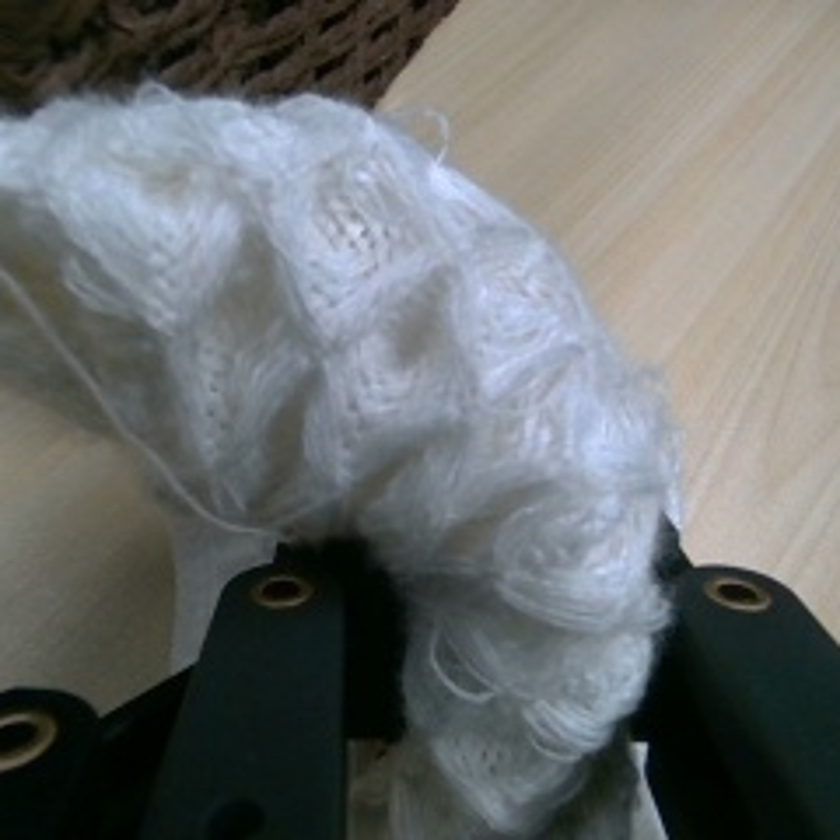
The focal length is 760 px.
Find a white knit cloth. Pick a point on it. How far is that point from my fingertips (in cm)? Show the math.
Where the fingertips would meet: at (460, 470), depth ≈ 11.4 cm
White knit cloth: at (355, 386), depth ≈ 6.7 cm
Ahead = object depth − fingertip depth = 6.7 − 11.4 = -4.7 cm
Right of the fingertips ≈ -1.3 cm
Down from the fingertips ≈ -1.0 cm
Straight-line distance = √(ahead² + right² + down²) = √((-4.7)² + (-1.3)² + (-1.0)²) = 5.0 cm
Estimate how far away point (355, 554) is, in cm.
7.8
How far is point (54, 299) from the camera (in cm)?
6.7
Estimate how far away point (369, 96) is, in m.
0.202
